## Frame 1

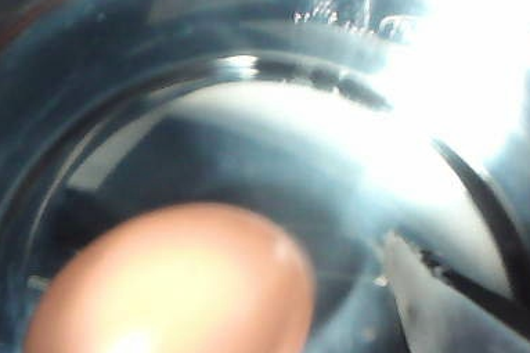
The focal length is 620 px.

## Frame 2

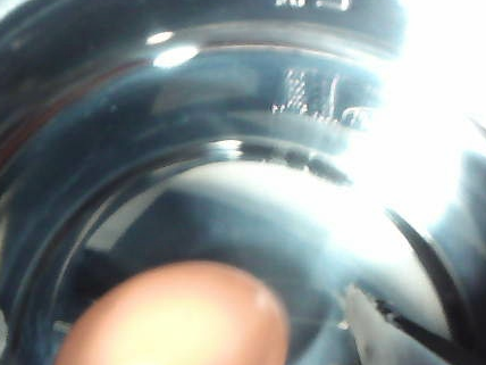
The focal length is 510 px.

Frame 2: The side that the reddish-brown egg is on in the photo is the left.
